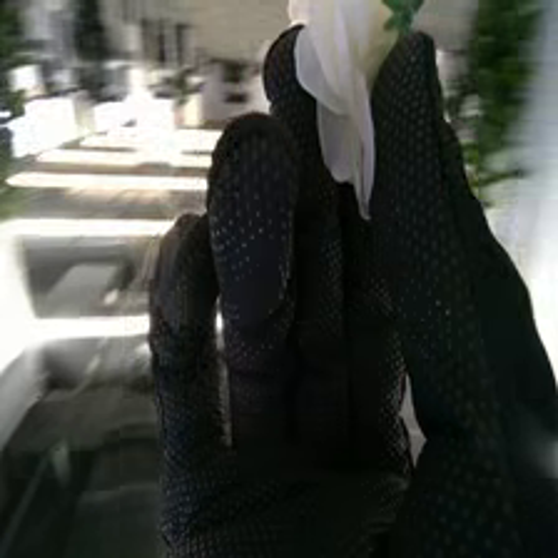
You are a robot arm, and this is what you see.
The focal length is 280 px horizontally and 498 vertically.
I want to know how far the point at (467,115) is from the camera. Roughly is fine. That's 96 inches.
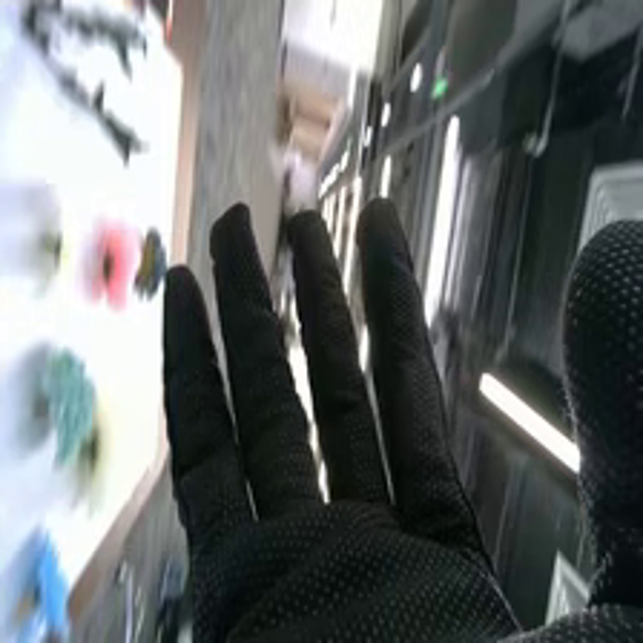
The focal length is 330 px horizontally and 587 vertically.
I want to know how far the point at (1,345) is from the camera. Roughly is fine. That's 8 inches.
